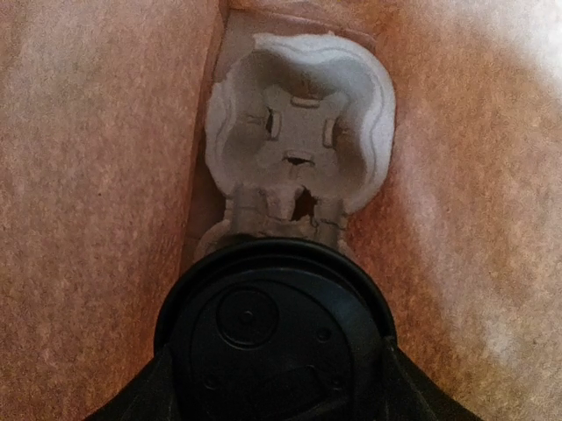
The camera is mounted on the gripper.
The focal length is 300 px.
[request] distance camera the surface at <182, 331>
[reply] 8.4 centimetres.
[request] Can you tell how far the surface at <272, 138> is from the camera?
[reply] 15.0 centimetres.
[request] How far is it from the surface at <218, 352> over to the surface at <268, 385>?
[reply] 1.8 centimetres.
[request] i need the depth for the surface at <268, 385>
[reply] 8.0 centimetres.
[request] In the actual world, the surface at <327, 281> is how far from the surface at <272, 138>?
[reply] 8.6 centimetres.
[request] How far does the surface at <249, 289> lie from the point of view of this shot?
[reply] 8.8 centimetres.
